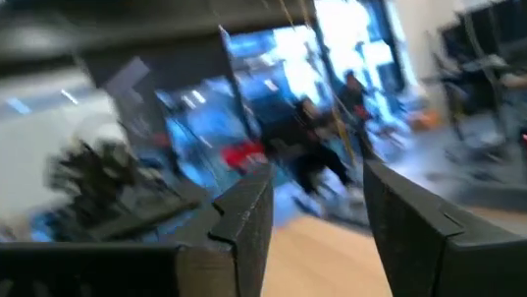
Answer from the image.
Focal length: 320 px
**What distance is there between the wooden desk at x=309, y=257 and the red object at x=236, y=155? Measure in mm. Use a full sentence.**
The real-world distance between the wooden desk at x=309, y=257 and the red object at x=236, y=155 is approximately 2578 mm.

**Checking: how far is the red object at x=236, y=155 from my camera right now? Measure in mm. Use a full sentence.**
The depth at the red object at x=236, y=155 is 2999 mm.

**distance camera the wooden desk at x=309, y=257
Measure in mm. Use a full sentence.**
Measured from the camera, the wooden desk at x=309, y=257 is 482 mm away.

